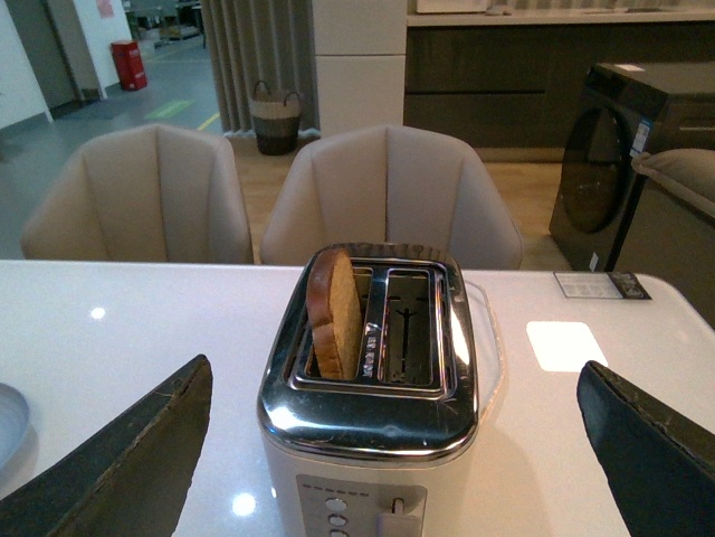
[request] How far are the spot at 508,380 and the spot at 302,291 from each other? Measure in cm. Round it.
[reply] The distance is about 31 cm.
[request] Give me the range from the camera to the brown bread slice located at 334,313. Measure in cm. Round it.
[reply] It's about 34 cm away.
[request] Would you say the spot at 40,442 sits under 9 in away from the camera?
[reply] nope
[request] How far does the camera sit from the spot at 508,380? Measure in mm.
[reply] About 557 mm.
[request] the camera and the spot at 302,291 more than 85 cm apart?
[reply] nope
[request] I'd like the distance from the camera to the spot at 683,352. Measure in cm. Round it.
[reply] 60 cm.
